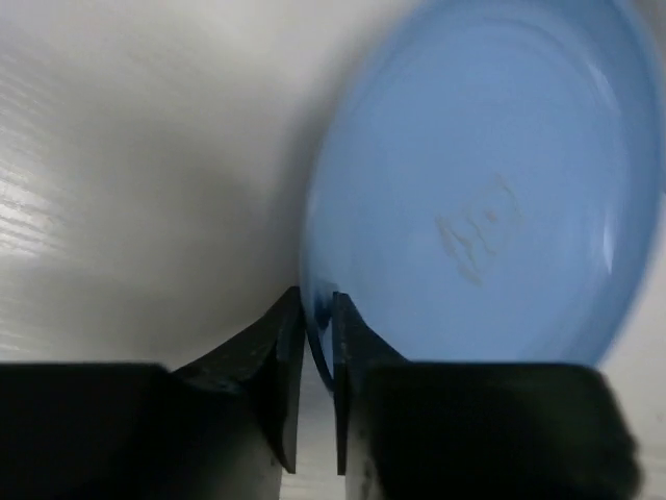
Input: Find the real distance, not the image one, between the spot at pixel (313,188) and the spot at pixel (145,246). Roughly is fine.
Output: Roughly 6 cm in a straight line.
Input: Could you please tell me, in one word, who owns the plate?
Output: Unknown
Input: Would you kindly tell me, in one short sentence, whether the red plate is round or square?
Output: The plate is blue rather than red, and it looks round.
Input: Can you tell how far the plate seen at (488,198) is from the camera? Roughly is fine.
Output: The plate seen at (488,198) sits about 17 cm away.
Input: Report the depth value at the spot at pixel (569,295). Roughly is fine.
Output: Somewhere near 21 cm.
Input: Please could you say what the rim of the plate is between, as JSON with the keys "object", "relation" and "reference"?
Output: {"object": "plate rim", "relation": "between", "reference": "black gripper jaws"}
